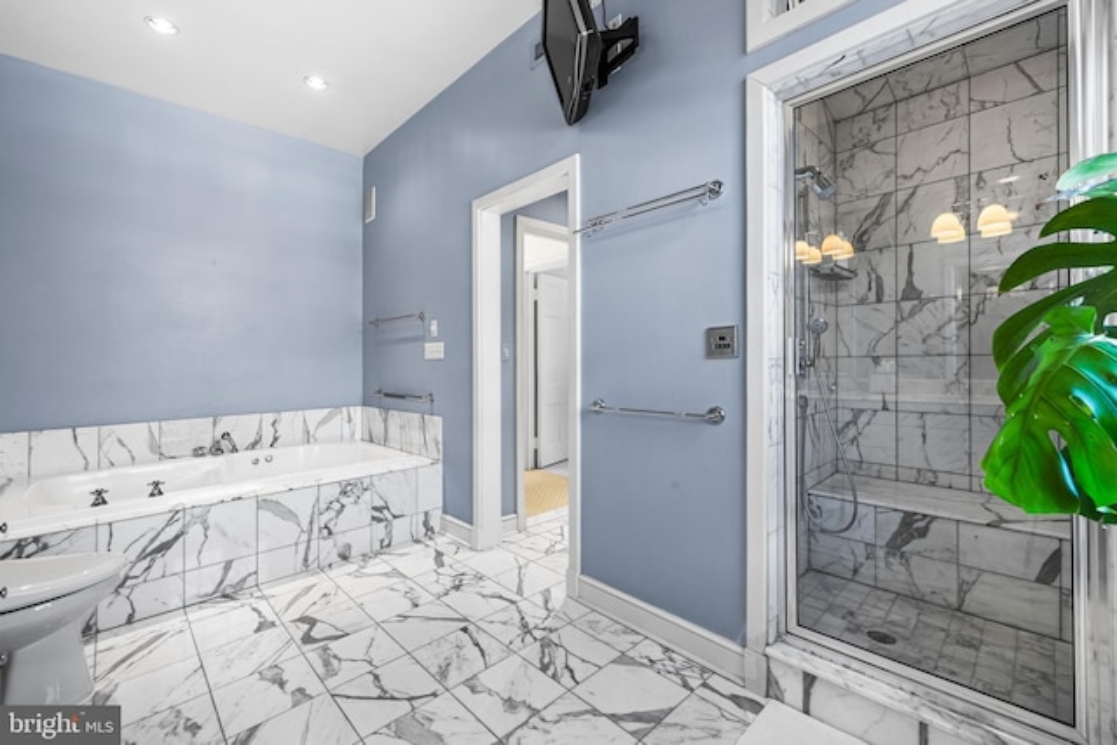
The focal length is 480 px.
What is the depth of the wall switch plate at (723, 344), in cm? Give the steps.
Edge pixels: (721, 325), (721, 359)
Physical span ≈ 11.3 cm
Span in pixels = 359 - 325 = 34 px
Depth = focal length · physical span / span in pixels = 480 · 11.3 / 34 = 159.5 cm
